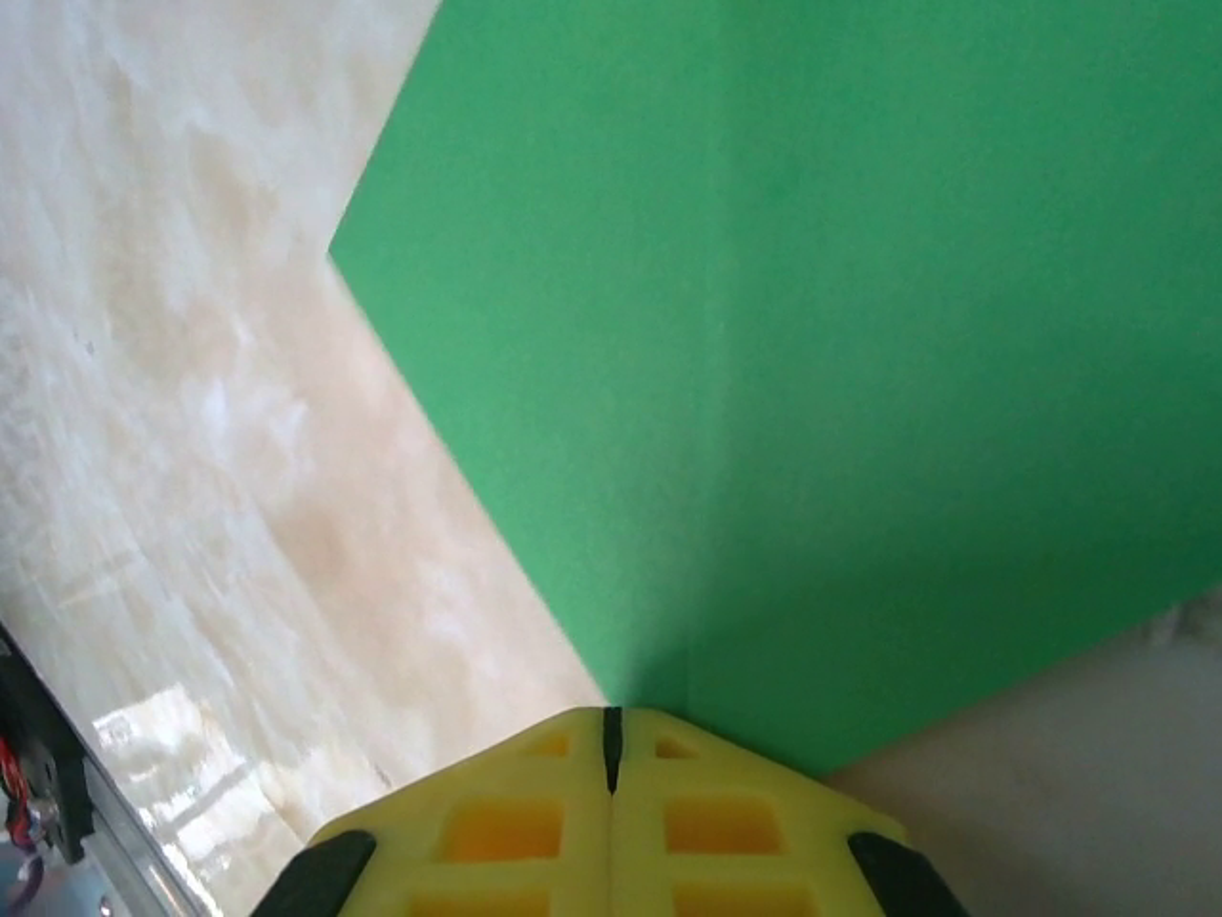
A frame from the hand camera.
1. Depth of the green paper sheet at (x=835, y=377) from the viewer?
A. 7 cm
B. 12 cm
A
